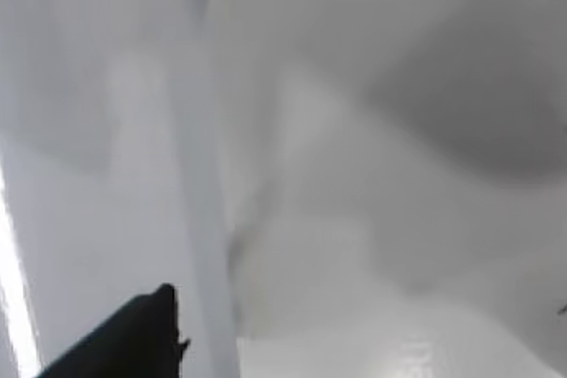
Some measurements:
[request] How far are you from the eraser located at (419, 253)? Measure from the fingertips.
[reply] 0.7 in.
